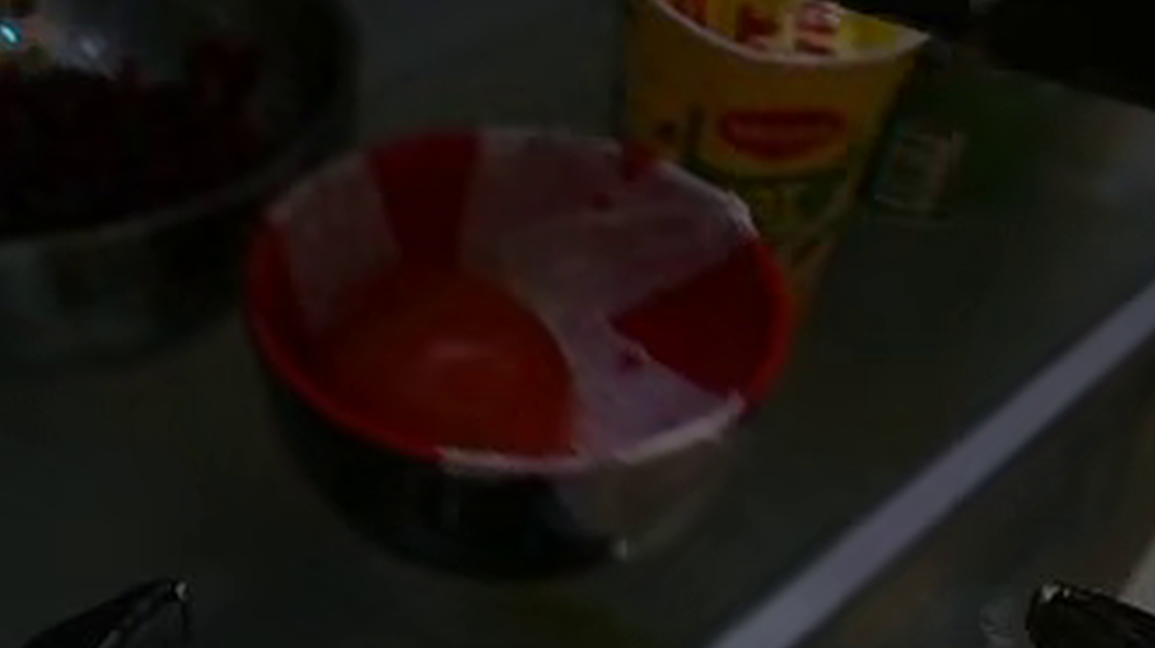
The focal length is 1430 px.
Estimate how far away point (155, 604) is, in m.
0.105
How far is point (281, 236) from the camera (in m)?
0.346
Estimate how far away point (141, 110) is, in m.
0.394
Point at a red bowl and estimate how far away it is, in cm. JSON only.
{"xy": [638, 260], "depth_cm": 38.8}
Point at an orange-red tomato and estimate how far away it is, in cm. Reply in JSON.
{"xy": [439, 359], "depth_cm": 36.5}
